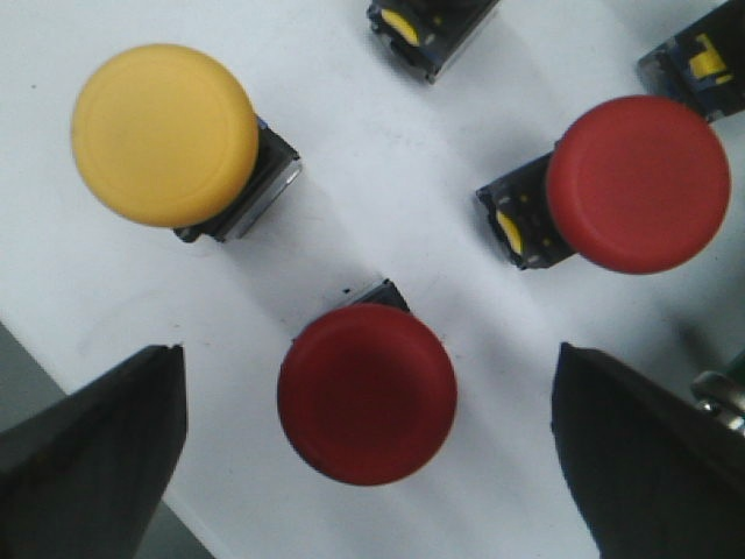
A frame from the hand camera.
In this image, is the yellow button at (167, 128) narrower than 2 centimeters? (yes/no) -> No.
